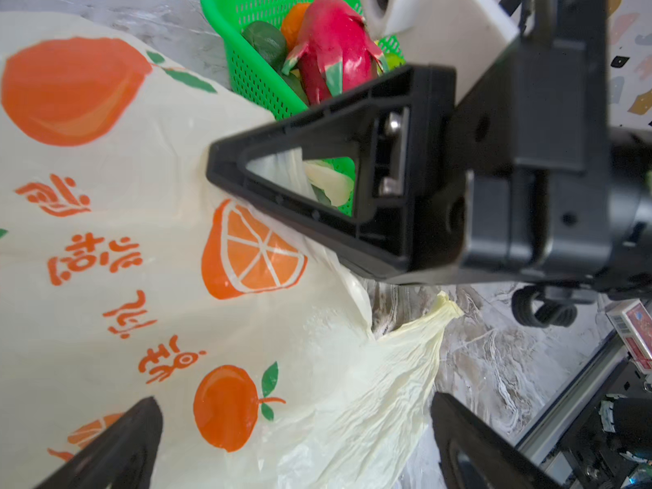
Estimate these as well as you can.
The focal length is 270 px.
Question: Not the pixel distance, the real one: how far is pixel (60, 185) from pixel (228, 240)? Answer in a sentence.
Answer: The distance separating pixel (60, 185) and pixel (228, 240) is roughly 0.076 meters.

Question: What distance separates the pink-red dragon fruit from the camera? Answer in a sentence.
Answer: The camera is separated from the pink-red dragon fruit by 0.308 meters.

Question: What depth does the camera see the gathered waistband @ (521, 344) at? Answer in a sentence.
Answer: I don't see the gathered waistband anywhere in the frame.

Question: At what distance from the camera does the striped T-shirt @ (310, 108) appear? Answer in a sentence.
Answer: I'd need a view that shows the striped T-shirt, and this one doesn't.

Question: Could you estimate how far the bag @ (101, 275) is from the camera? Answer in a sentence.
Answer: In this image, the depth of the bag @ (101, 275) is roughly 0.118 meters.

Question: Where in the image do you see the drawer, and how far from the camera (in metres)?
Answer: No drawer in view, so I can't say.

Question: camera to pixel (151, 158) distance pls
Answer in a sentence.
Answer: Pixel (151, 158) sits 0.120 meters from the camera.

